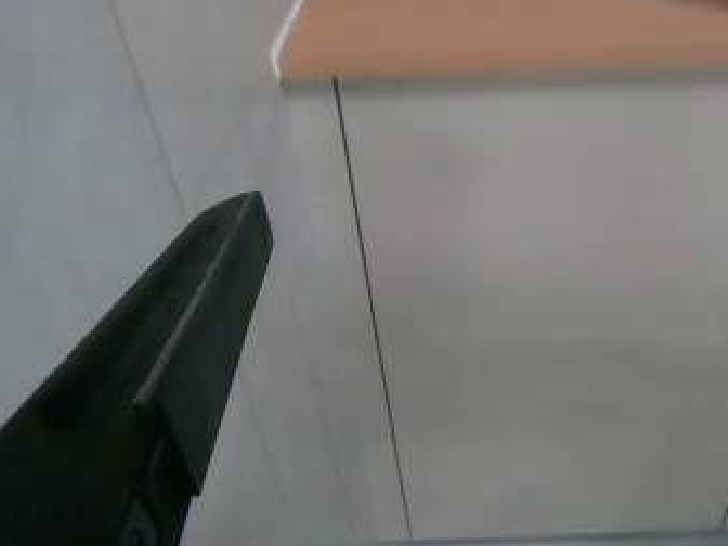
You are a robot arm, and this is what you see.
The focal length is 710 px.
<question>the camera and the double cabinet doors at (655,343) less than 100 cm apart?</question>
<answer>Yes.</answer>
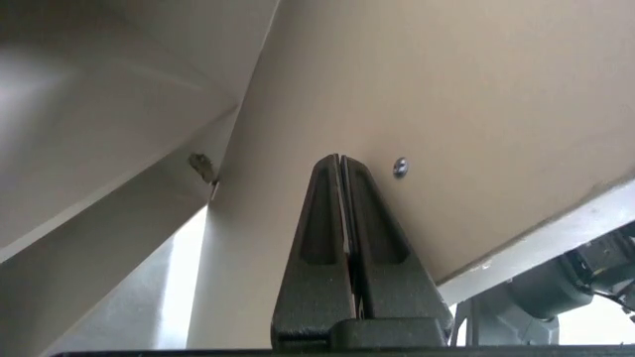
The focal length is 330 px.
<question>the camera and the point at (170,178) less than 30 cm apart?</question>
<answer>No.</answer>
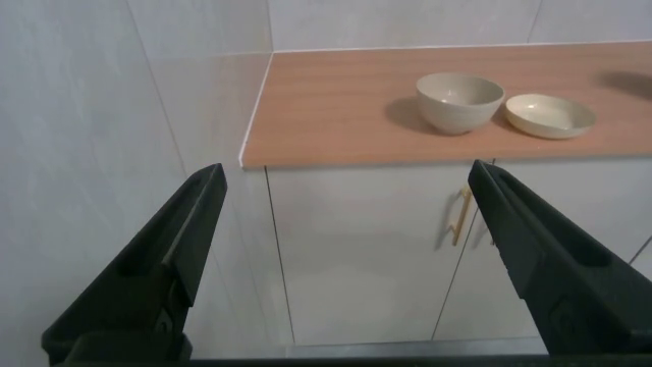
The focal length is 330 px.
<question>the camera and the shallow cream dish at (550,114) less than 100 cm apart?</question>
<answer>Yes.</answer>
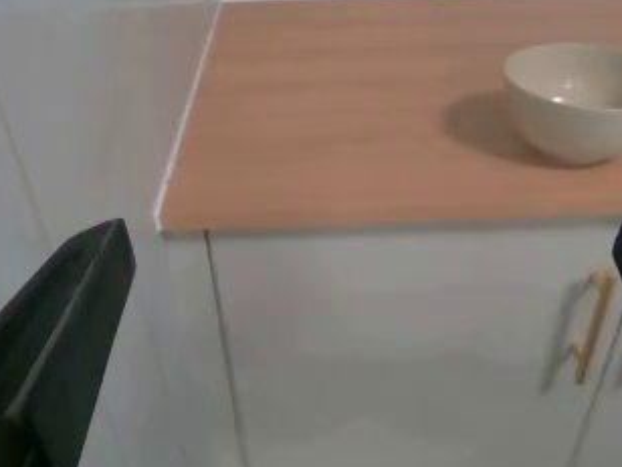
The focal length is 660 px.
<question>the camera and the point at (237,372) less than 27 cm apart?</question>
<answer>No.</answer>
